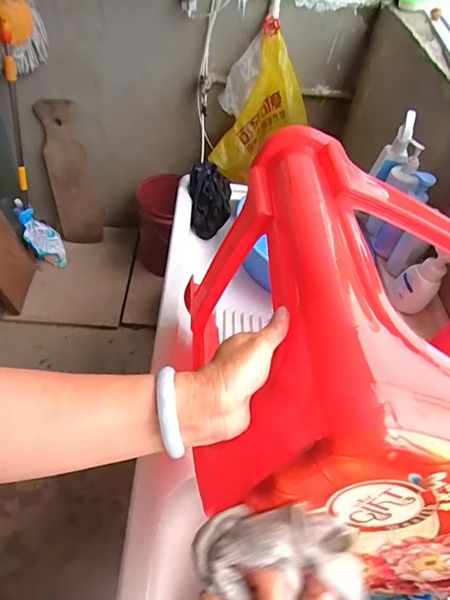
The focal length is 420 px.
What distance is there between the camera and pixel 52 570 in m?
1.15

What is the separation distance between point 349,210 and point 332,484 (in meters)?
0.32

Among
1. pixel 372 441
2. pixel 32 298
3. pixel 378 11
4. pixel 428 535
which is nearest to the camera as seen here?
pixel 372 441

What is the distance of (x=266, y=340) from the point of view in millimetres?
350

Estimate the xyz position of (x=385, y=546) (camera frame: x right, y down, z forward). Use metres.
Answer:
(0.143, 0.220, 0.372)

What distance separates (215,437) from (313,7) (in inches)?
68.76

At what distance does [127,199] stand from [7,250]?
27.97 inches

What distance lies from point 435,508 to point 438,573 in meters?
0.13

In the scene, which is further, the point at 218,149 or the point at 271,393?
the point at 218,149

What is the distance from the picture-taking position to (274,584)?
310mm

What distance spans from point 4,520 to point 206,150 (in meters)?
1.59

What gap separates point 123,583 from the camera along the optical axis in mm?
519

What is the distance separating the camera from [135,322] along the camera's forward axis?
6.163 feet

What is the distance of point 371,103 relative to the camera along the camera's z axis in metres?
1.49

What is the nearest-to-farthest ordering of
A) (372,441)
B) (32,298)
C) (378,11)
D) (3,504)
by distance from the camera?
(372,441) → (3,504) → (378,11) → (32,298)

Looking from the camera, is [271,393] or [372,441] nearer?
[372,441]

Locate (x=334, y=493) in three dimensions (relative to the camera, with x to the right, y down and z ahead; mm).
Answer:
(84, 149, 321)

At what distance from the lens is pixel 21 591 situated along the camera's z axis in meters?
1.11

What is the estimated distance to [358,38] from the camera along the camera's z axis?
164.4cm

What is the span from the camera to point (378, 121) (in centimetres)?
140.7

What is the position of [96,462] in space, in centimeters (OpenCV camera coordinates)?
(-10.0, 12.6, 32.2)

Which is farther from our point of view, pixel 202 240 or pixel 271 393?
pixel 202 240
